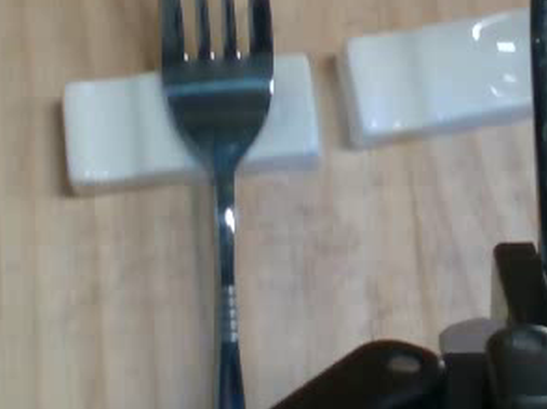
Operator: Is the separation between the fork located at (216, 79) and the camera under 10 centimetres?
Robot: No
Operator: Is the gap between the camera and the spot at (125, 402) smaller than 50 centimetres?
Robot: Yes
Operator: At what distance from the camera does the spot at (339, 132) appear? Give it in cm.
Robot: Estimated at 34.8 centimetres.
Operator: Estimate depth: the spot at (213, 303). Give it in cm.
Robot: It's 33.9 centimetres away.
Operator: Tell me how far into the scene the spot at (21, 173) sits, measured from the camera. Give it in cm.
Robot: Around 34.8 centimetres.
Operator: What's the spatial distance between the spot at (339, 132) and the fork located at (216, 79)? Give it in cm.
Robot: About 4.4 centimetres, straight-line.
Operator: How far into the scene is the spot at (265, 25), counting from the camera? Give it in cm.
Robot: 33.3 centimetres.
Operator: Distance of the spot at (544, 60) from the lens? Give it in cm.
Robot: Around 15.9 centimetres.
